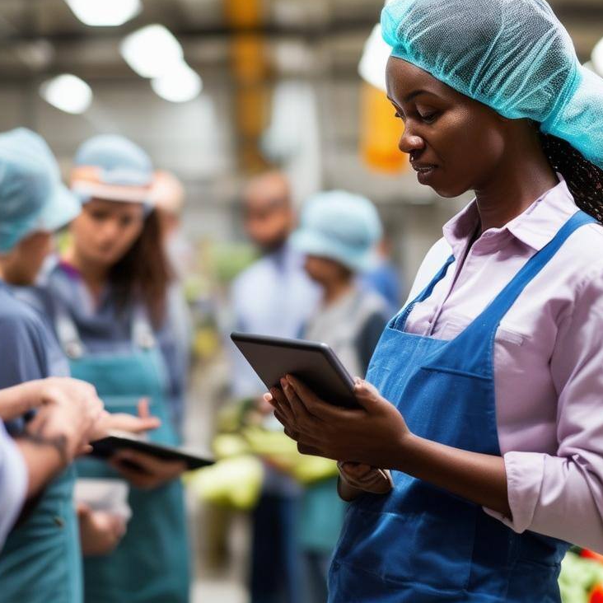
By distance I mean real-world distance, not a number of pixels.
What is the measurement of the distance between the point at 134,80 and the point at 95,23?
4.44 m

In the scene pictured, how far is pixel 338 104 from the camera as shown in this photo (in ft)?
40.1

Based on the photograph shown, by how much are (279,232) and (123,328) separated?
177cm

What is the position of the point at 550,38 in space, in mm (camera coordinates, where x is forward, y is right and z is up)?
(1364, 350, 371)

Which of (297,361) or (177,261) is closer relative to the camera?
(297,361)

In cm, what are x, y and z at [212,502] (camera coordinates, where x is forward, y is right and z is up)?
(480, -44, -99)

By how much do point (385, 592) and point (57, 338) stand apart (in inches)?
52.1

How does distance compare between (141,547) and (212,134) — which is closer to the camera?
(141,547)

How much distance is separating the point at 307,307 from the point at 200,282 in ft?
13.7

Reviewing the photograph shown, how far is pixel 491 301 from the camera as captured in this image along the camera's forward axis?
1.34 m

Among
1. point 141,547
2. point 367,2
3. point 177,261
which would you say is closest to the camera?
point 141,547

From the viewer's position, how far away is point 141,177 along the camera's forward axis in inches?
108

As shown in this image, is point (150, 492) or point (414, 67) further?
point (150, 492)

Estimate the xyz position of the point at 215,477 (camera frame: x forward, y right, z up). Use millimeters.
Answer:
(4529, -402, -818)

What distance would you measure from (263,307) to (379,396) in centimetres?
287

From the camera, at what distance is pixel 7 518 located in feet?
3.53

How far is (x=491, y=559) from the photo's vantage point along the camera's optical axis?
4.32 ft

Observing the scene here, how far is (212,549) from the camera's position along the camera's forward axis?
5414mm

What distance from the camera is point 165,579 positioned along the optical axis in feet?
7.83

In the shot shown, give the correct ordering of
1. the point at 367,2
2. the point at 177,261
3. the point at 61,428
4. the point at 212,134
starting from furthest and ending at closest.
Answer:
the point at 212,134 → the point at 367,2 → the point at 177,261 → the point at 61,428

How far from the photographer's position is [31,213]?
203 cm

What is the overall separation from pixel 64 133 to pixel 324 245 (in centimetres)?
855

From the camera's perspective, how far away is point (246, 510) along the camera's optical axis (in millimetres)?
4917
